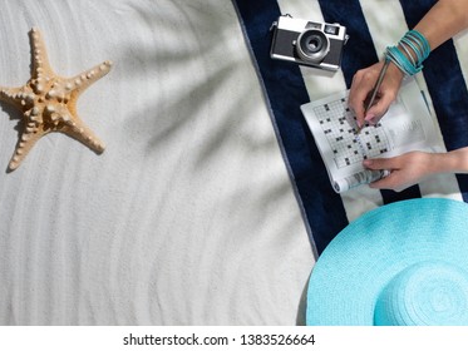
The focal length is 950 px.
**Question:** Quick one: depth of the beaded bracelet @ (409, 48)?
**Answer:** 1.55 metres

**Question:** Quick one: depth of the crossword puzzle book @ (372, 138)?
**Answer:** 1.61 metres

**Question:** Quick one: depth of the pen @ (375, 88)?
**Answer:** 1.52 metres

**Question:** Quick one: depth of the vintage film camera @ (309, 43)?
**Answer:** 1.62 metres

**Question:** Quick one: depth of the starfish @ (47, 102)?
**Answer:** 1.58 metres

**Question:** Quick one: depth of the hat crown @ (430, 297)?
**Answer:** 1.42 metres

